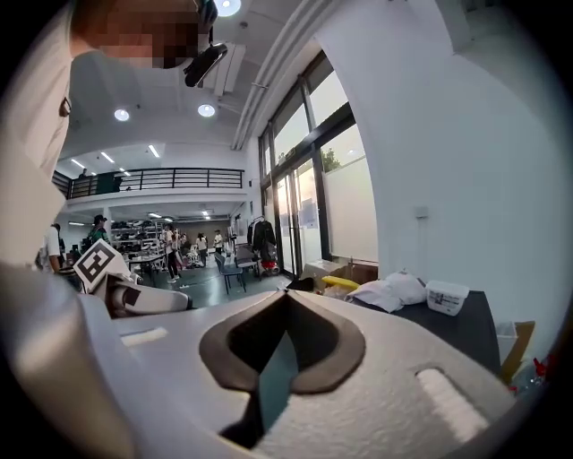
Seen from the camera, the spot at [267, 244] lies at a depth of 304 cm.
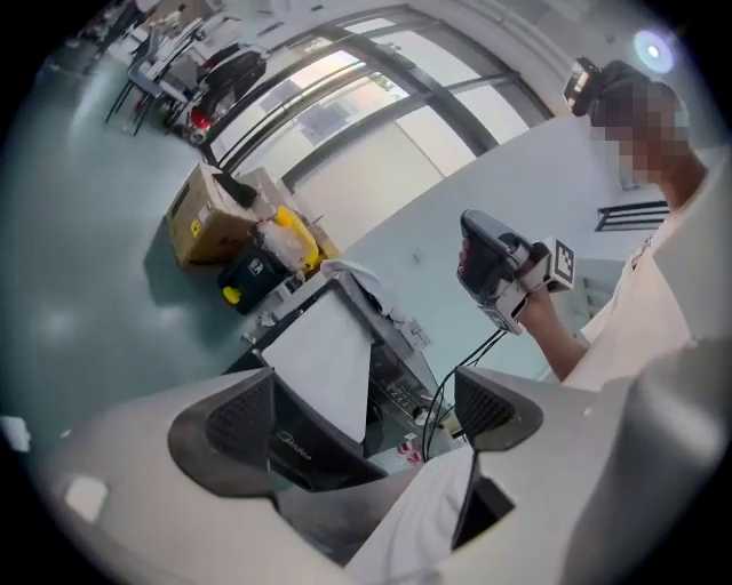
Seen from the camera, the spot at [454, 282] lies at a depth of 124 cm.
